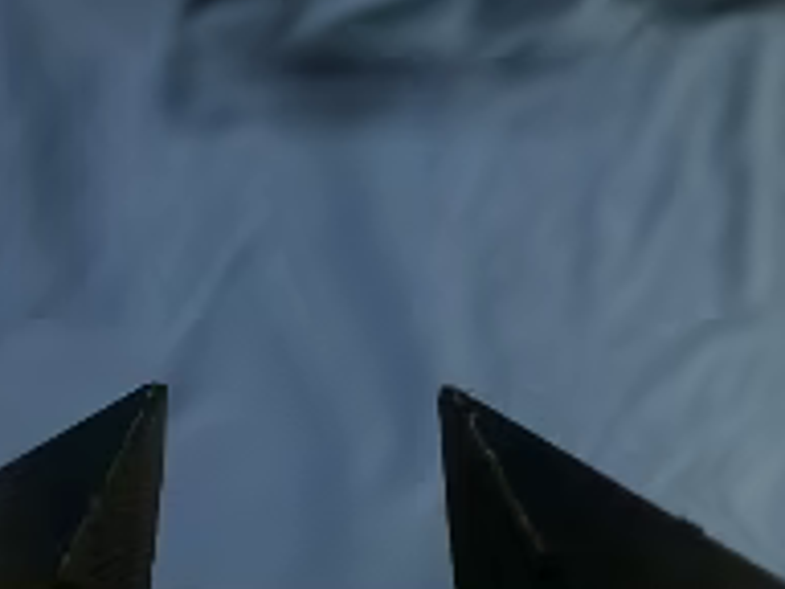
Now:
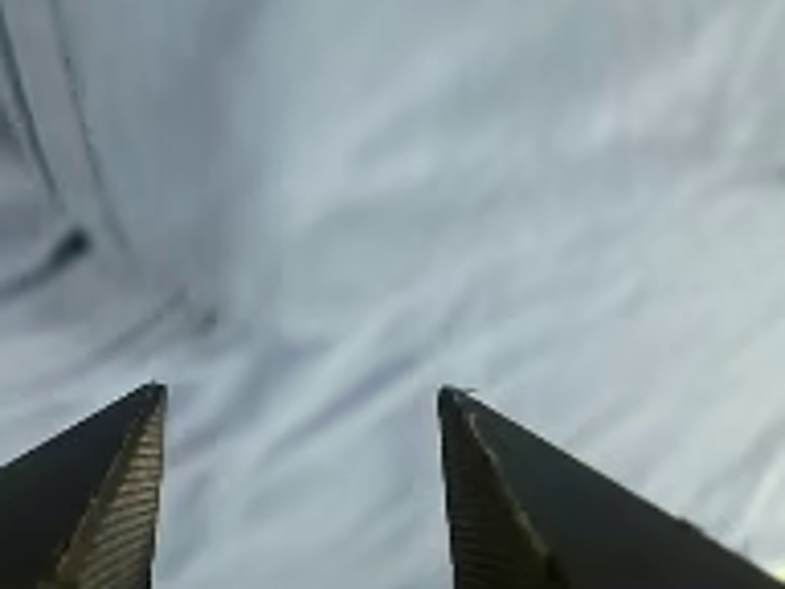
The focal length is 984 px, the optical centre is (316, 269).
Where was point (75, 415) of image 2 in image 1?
[76, 386]
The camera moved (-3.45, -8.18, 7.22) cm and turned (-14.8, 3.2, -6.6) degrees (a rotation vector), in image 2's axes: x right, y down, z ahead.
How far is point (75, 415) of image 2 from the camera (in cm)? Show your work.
In image 1: (76, 386)
Lens distortion: small
With the camera's turn undone = (76, 386) rotated by (14.8, -3.2, 6.6) degrees = (18, 98)
Parallax in y = 98 − 415 = -317 px
Pixels from centre = 98 − 269 = -171 px
Depth = (focal length × move down − pixels from centre × move ahead) / parallax = (984 × (-8.18) − (-171) × 7.22) / (-317) = (-8049.12 − (-1234.62)) / (-317) = -6814.5 / (-317) = 21.5 cm
